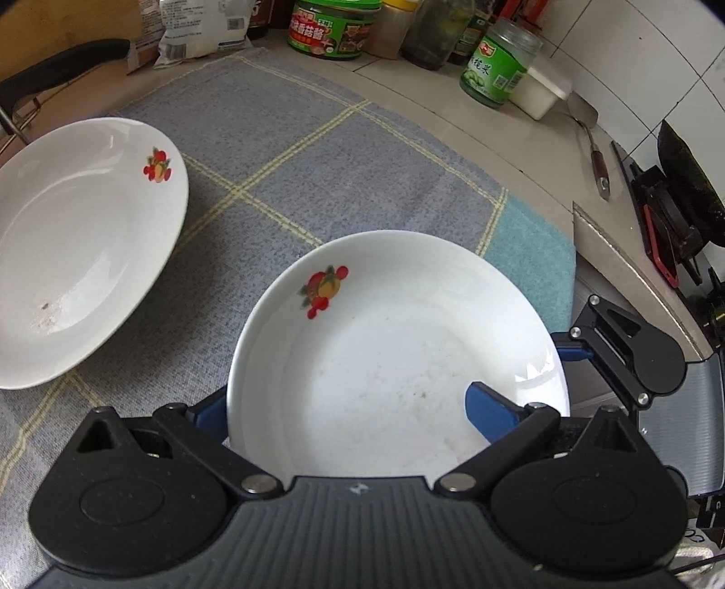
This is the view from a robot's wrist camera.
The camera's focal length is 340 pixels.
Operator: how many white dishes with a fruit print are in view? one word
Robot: Two
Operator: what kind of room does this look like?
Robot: a kitchen, at the counter
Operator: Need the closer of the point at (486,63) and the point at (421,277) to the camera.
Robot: point at (421,277)
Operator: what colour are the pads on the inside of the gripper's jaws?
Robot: The pads are blue.
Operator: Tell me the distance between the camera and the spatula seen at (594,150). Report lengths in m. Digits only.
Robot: 0.427
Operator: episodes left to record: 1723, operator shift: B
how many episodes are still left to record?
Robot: There are 1723 episodes left to record.
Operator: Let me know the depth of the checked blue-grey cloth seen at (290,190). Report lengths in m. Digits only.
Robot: 0.208
